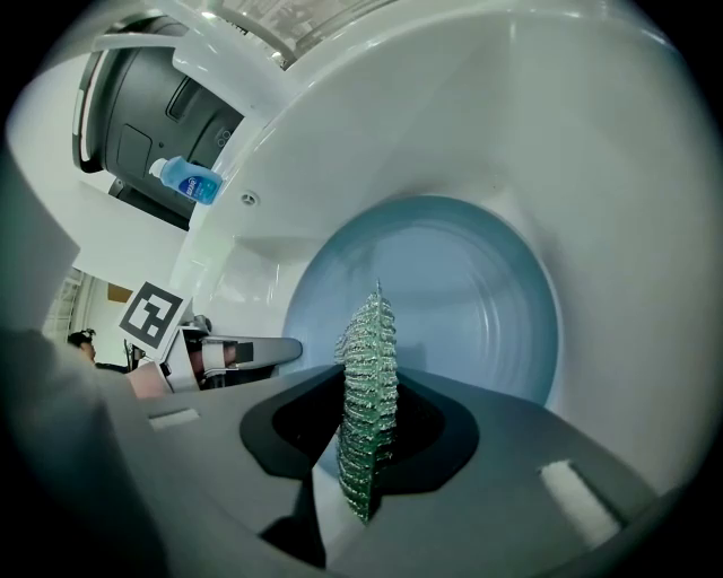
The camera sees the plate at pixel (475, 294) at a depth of 0.114 m.
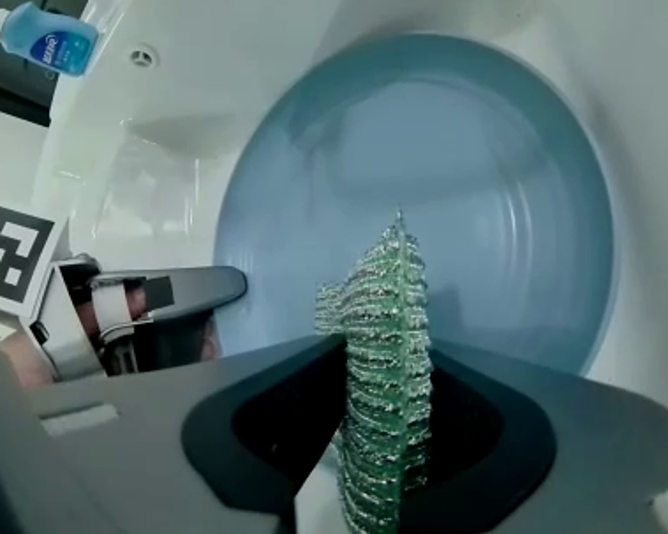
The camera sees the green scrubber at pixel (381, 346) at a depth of 0.088 m.
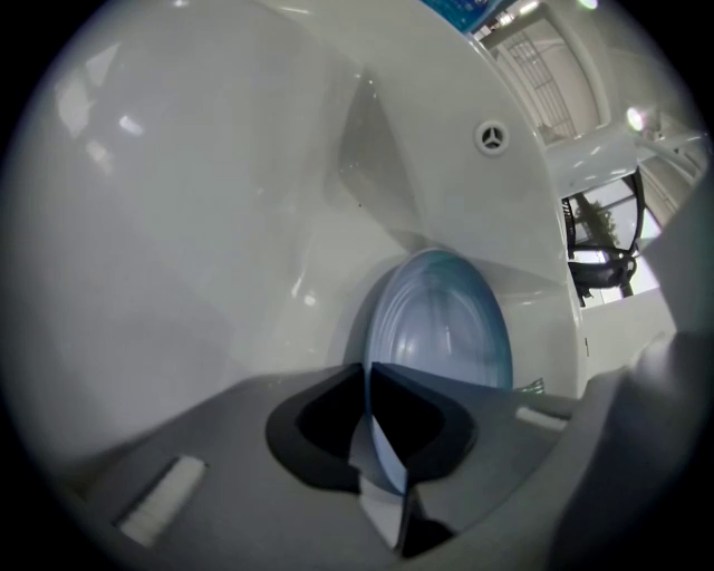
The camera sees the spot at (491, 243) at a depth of 0.156 m.
